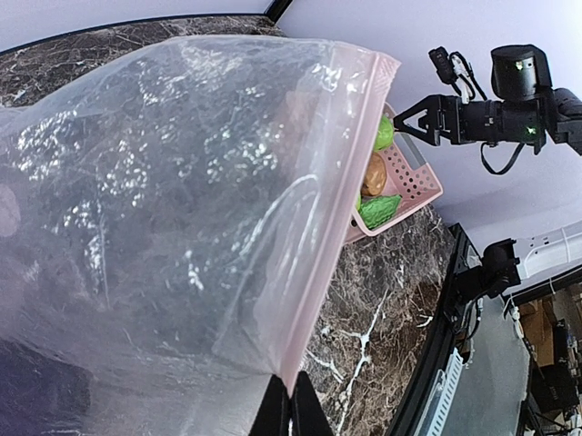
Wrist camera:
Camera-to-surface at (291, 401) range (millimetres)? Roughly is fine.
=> 77 mm
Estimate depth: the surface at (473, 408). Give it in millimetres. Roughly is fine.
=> 447 mm
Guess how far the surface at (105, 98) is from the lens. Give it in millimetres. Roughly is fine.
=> 275 mm
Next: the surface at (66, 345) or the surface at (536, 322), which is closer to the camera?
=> the surface at (66, 345)
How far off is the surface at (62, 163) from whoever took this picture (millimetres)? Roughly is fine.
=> 233 mm
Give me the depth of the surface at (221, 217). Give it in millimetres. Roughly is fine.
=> 282 mm
